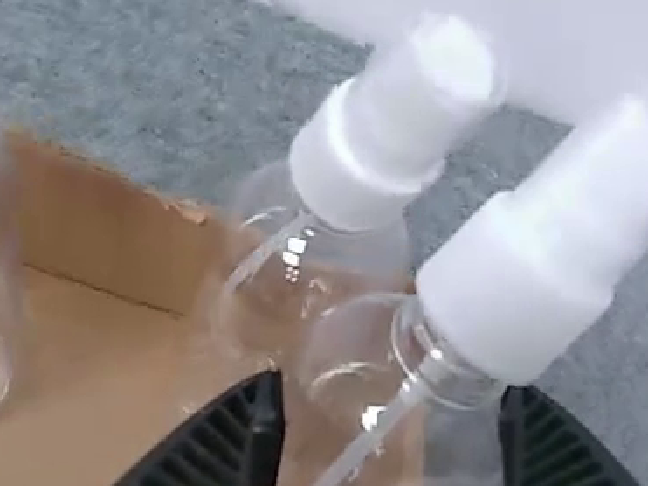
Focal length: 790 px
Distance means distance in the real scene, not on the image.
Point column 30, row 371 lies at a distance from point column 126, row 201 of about 62 mm.
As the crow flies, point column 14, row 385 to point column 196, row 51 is 182 mm.
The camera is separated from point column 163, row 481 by 102 mm.
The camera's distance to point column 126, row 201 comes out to 257 mm.
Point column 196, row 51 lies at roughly 376 mm from the camera.
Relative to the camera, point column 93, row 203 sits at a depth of 261 mm.
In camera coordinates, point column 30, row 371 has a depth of 262 mm.
